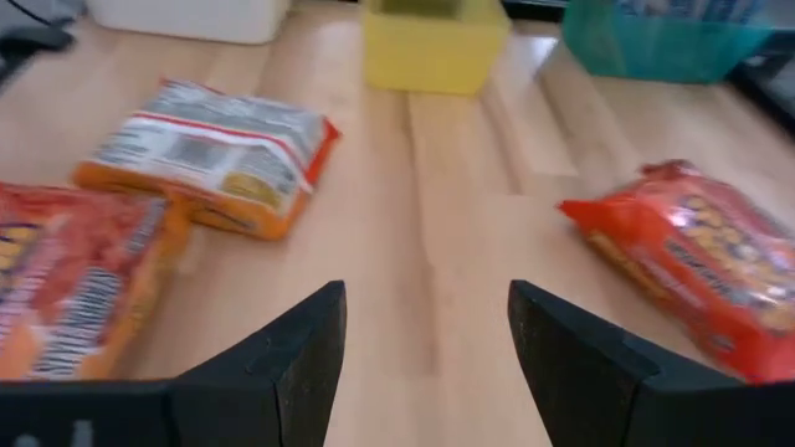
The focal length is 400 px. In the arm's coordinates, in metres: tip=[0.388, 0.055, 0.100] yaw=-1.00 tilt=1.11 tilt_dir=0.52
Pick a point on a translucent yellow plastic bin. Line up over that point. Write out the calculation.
Translucent yellow plastic bin: pixel (431, 55)
Going straight down, the gripper lands at: (393, 423)
Error right in the image ≈ 0.026 m
Error up in the image ≈ 0.287 m
Image right, in the arm's axes = (cos(yaw), sin(yaw)) = (cos(-1.00), sin(-1.00)) = (0.540, -0.841)
Image up, in the arm's axes = (-sin(yaw), cos(yaw)) = (0.841, 0.540)
Move = error right × image right + error up × image up = 0.026 × (0.540, -0.841) + 0.287 × (0.841, 0.540) = (0.255, 0.133) m
Target = tip + move = (0.388, 0.055) + (0.255, 0.133) = (0.643, 0.188) m
Length of the move = √(0.255² + 0.133²) = 0.288 m
Lined up already (within 0.02 m)? 0.288 ≥ 0.02, so no
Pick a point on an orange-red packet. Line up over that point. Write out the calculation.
Orange-red packet: pixel (92, 243)
Going straight down, the gripper lands at: (393, 423)
Error right in the image ≈ -0.149 m
Error up in the image ≈ 0.061 m
Image right, in the arm's axes = (cos(yaw), sin(yaw)) = (cos(-1.00), sin(-1.00)) = (0.540, -0.841)
Image up, in the arm's axes = (-sin(yaw), cos(yaw)) = (0.841, 0.540)
Move = error right × image right + error up × image up = -0.149 × (0.540, -0.841) + 0.061 × (0.841, 0.540) = (-0.029, 0.158) m
Target = tip + move = (0.388, 0.055) + (-0.029, 0.158) = (0.359, 0.213) m
Length of the move = √((-0.029)² + 0.158²) = 0.161 m
Lined up already (within 0.02 m)? 0.161 ≥ 0.02, so no
